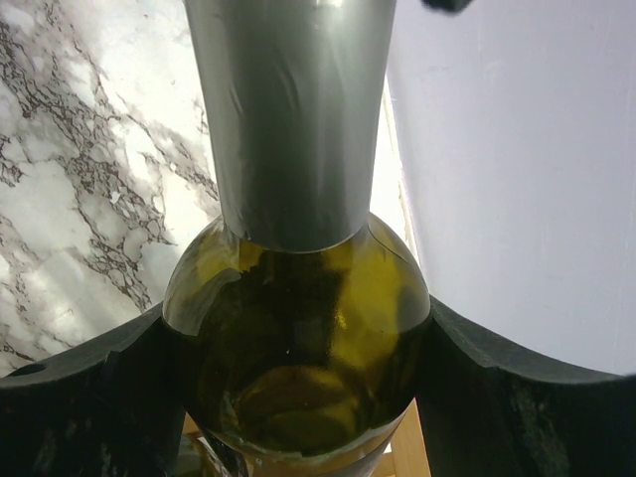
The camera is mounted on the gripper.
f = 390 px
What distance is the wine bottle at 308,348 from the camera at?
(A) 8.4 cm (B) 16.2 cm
A
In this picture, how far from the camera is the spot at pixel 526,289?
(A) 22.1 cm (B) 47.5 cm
B
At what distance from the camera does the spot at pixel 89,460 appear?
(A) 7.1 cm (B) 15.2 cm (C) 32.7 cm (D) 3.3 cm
A
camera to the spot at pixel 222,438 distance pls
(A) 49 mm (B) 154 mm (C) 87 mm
C
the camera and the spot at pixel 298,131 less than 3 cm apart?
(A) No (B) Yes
A
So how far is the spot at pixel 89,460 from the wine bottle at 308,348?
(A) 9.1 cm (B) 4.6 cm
B
